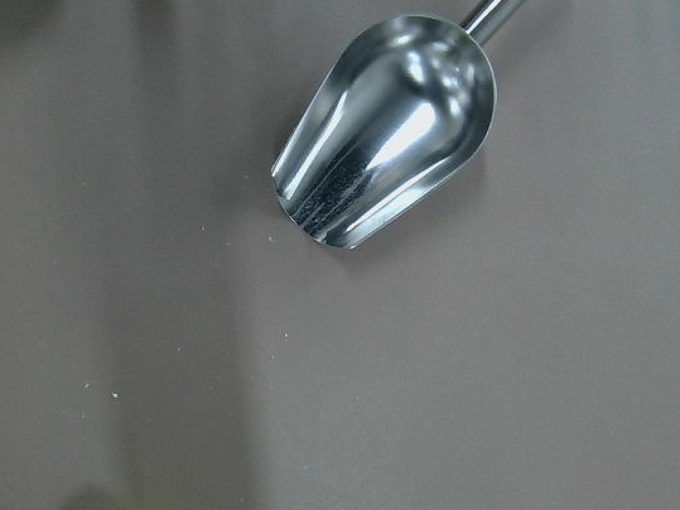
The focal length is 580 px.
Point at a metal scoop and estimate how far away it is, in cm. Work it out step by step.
Position in the image: (387, 125)
Opposite edges: (347, 47), (483, 138)
Size in pixels = sqrt((483 - 347)^2 + (138 - 47)^2) = 164 px
Actual size: about 9.6 cm
Depth = focal length * actual size / size in pixels = 580 * 9.6 / 164 = 34.0 cm
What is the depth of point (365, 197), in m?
0.354
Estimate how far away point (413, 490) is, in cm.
37.8
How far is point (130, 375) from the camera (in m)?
0.380
